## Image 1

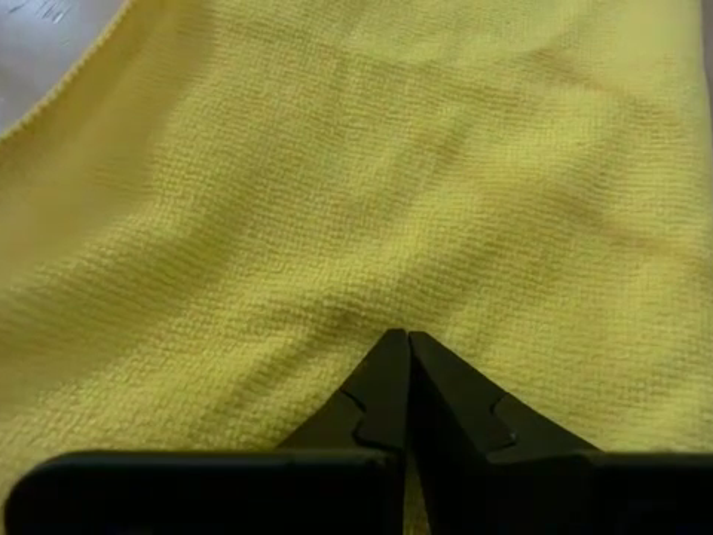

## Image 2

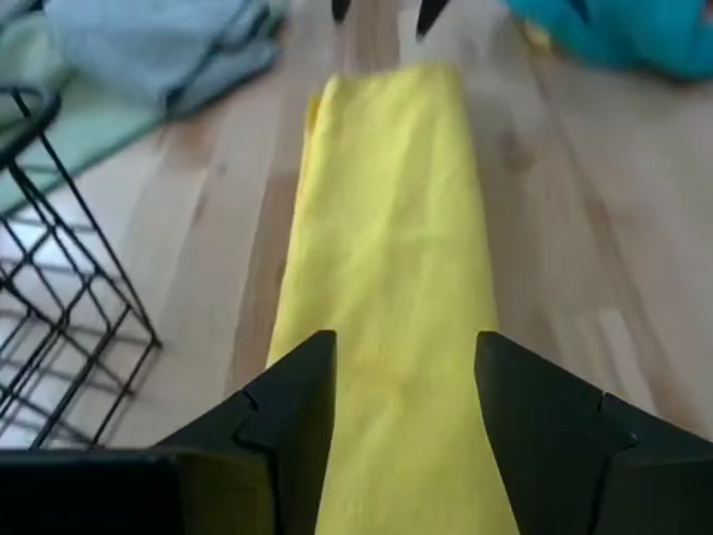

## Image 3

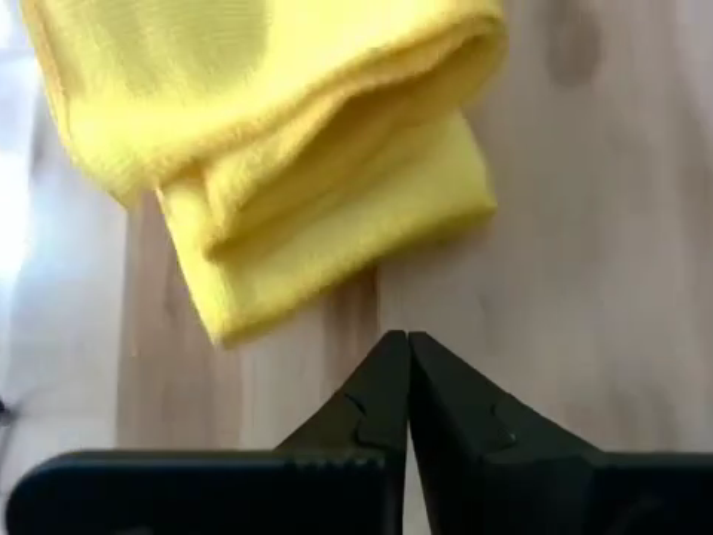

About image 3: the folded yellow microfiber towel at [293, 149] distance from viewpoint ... 0.106m.
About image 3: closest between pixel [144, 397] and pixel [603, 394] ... Pixel [603, 394].
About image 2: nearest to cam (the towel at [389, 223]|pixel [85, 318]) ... The towel at [389, 223].
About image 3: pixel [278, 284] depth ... 0.118m.
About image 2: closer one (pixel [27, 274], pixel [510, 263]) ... Pixel [510, 263].
